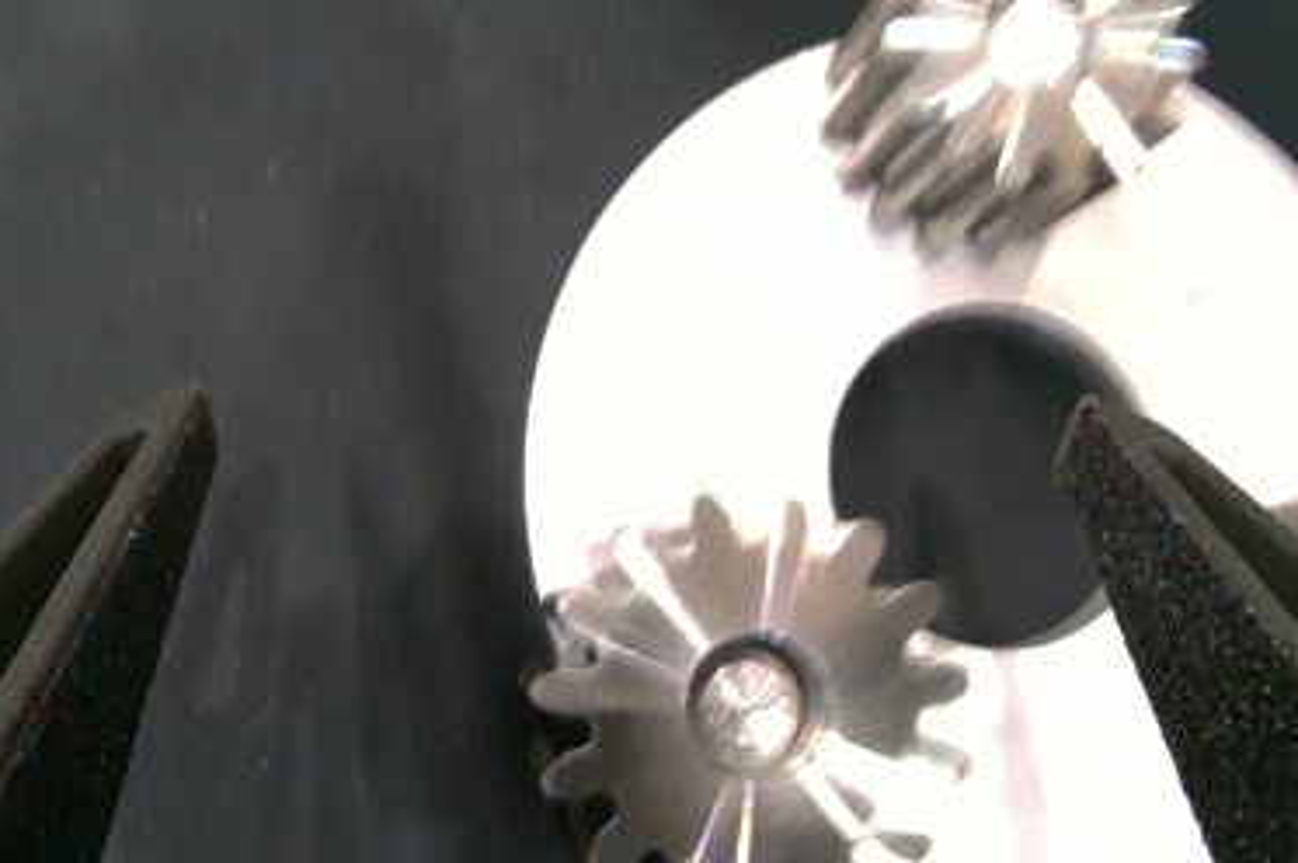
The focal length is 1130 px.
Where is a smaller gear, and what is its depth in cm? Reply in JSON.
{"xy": [742, 683], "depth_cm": 12.6}
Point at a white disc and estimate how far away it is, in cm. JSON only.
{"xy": [735, 290], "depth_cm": 17.0}
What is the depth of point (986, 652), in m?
0.167
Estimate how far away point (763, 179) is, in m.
0.172
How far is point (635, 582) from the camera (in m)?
0.131
